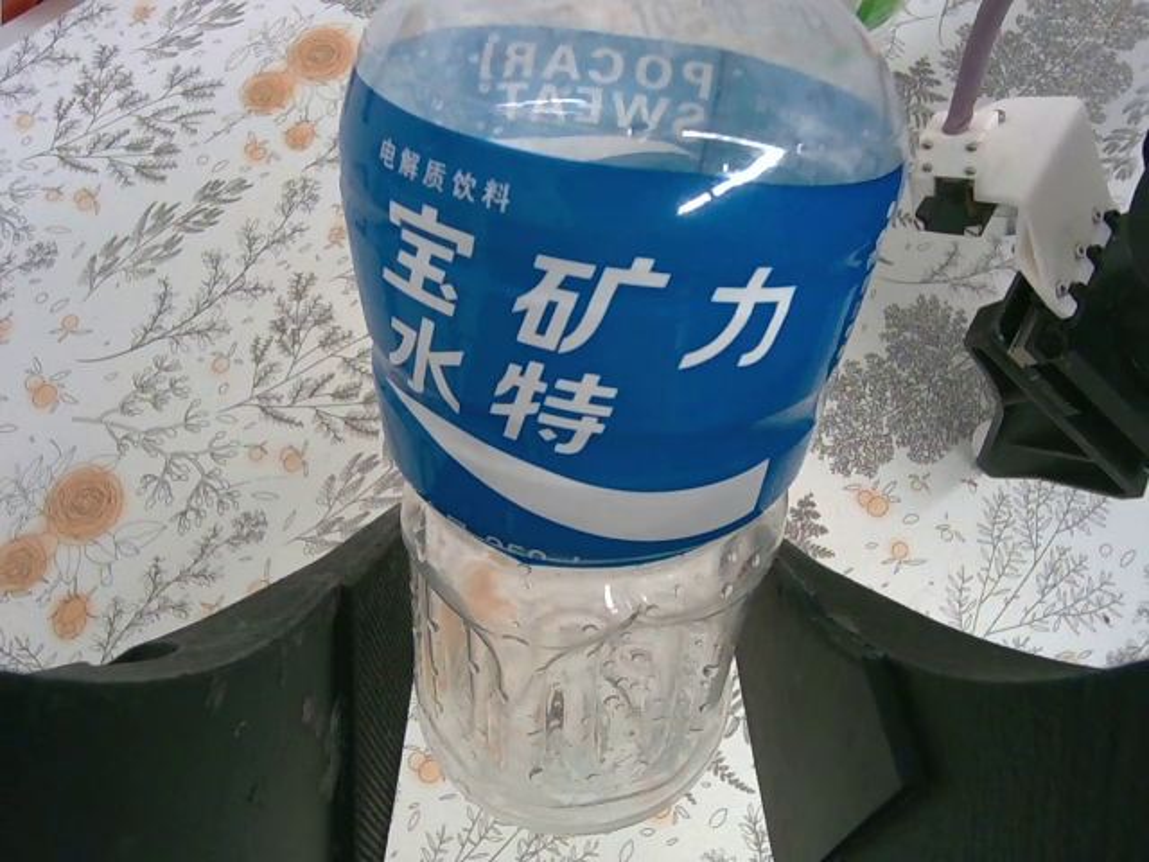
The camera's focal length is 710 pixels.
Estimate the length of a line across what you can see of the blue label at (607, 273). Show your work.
Physical span ≈ 5.4 cm
Edges: (574, 561), (634, 41)
Apparent span = √((634 - 574)² + (561 - 41)²) = 523 px
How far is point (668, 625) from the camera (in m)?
0.098
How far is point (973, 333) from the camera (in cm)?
27.2
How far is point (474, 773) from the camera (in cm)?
12.3
